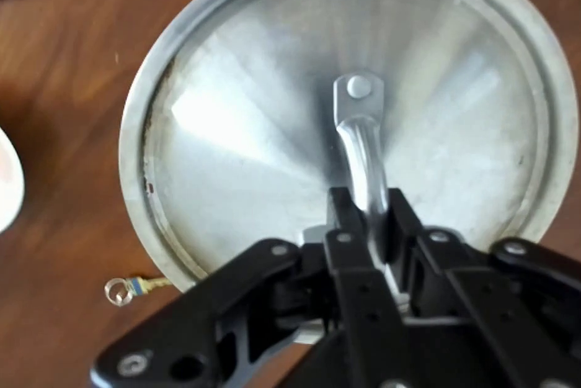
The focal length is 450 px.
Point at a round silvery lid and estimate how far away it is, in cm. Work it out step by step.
Position in the image: (390, 10)
Endpoints: (121, 133), (569, 72)
Size in the image = √((569 − 121)² + (133 − 72)²) = 452 px
Actual size ≈ 17.6 cm
Distance from the camera = focal length × actual size / size in the image = 450 × 17.6 / 452 = 17.5 cm
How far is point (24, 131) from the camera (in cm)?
40.5
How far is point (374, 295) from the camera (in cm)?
9.5
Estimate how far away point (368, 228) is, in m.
0.150
